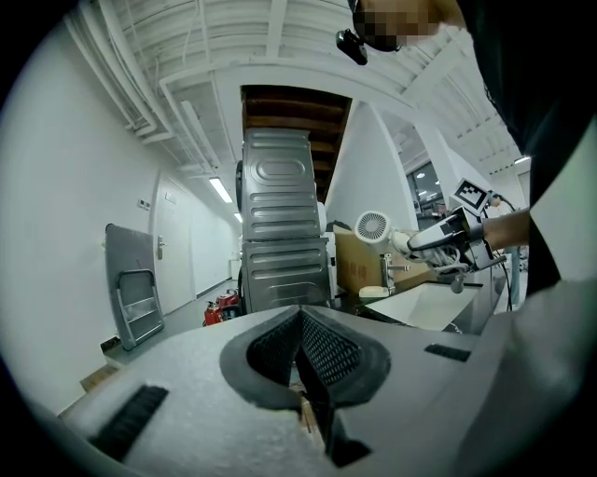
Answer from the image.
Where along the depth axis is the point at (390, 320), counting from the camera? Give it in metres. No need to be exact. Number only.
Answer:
0.32
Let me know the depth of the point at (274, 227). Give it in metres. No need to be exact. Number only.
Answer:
0.81
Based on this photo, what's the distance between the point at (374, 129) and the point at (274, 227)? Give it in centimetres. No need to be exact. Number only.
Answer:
155
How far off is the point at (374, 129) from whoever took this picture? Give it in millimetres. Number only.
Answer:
1210
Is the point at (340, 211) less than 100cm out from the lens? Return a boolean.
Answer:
false
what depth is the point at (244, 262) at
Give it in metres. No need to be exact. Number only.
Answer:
0.75
